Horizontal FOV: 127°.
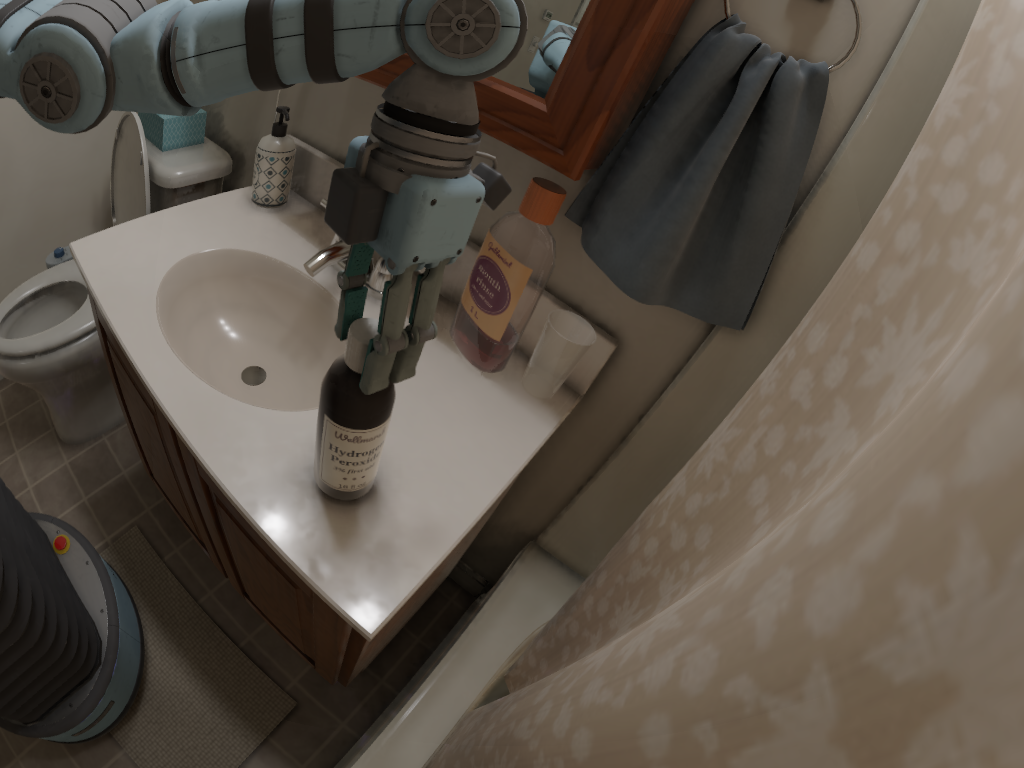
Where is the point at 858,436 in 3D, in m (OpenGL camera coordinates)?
(0.237, -0.036, -0.253)

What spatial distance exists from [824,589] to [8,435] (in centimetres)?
183.7

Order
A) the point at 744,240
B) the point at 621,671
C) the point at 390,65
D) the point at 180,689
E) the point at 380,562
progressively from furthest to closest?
the point at 180,689, the point at 390,65, the point at 744,240, the point at 380,562, the point at 621,671

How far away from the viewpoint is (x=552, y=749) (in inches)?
10.39

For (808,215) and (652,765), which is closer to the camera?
(652,765)

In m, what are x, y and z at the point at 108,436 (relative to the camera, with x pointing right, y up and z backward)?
(-1.229, -0.160, -1.021)

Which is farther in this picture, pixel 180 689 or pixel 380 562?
pixel 180 689

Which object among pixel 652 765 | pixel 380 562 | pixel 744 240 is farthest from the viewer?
pixel 744 240

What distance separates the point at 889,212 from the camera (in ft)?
0.871

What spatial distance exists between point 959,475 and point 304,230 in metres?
0.888

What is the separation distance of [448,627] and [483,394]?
803 millimetres

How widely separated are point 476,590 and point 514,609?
0.400m

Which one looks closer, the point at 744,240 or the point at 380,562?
the point at 380,562

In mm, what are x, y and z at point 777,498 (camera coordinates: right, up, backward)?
(215, -93, -324)

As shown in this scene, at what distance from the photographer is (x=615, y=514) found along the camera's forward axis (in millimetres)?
779

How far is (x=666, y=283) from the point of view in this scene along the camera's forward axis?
49.9 cm

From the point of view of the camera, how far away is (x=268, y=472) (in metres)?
0.425

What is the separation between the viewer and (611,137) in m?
0.482

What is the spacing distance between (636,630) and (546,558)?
63.3 cm

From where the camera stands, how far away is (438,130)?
211mm

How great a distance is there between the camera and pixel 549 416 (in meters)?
0.646

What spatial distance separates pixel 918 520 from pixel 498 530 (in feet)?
3.142

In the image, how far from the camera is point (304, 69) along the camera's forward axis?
182 millimetres
